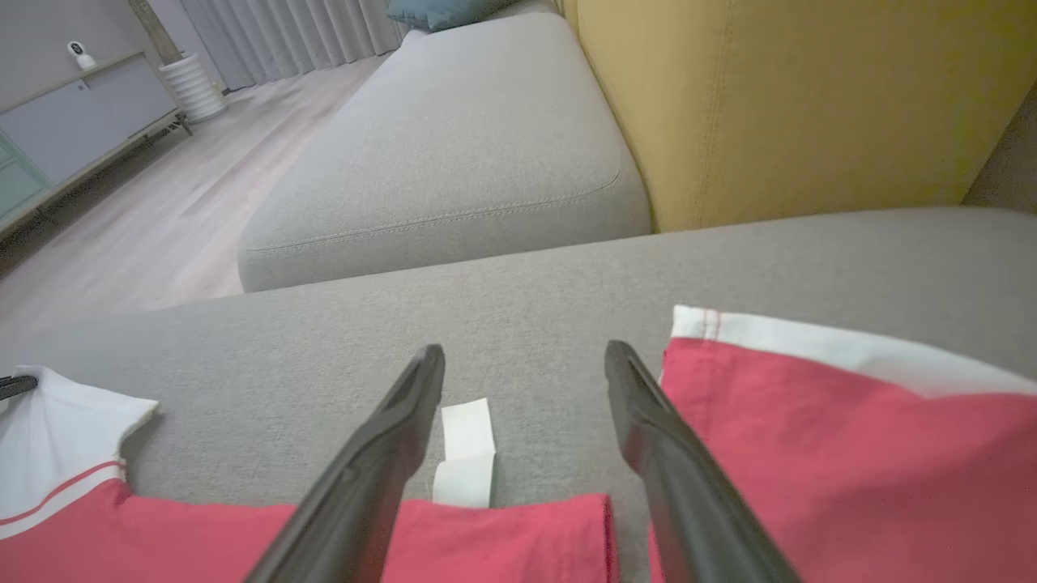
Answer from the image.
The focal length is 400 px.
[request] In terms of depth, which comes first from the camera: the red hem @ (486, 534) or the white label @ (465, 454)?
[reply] The red hem
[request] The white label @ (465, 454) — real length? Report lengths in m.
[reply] 0.054m
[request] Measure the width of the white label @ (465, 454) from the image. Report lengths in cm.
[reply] 2.6cm
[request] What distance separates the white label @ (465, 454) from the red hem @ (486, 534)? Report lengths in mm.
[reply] 41mm
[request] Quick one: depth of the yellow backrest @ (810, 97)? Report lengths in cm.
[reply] 31.3cm
